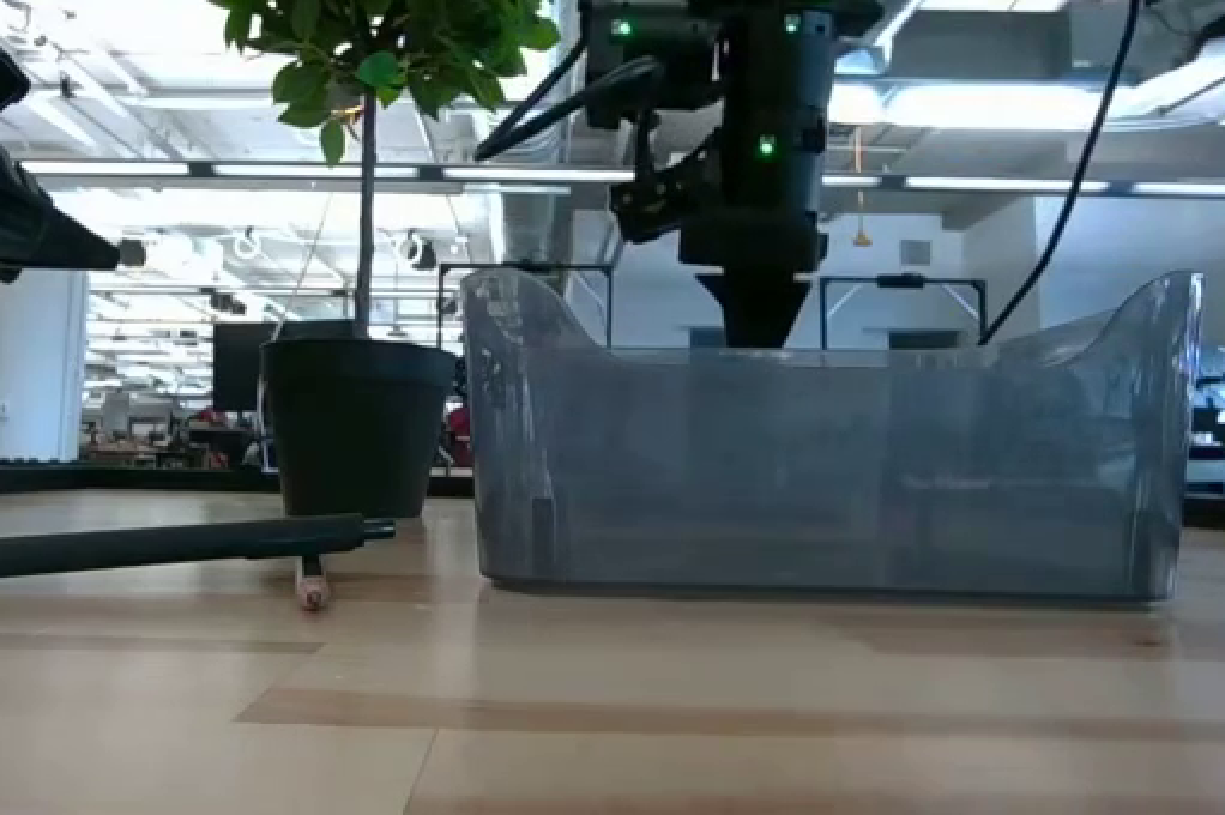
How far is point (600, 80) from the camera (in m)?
0.413
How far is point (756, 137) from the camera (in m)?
0.403
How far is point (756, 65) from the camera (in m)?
0.399
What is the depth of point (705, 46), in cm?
40.7
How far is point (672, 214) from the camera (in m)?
0.426
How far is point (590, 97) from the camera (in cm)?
42.2
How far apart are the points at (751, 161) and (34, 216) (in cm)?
37.0
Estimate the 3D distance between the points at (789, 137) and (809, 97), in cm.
2.2
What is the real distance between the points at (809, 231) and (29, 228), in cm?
38.2
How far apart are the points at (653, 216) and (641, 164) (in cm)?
3.2
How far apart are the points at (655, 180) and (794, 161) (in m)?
0.071
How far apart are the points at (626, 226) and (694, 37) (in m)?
0.101
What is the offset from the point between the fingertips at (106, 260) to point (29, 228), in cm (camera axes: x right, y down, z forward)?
-2.8, -1.3, -2.1
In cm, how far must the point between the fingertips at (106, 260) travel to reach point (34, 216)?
3.8
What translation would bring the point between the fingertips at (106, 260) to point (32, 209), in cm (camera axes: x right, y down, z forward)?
-2.7, -2.2, -2.1
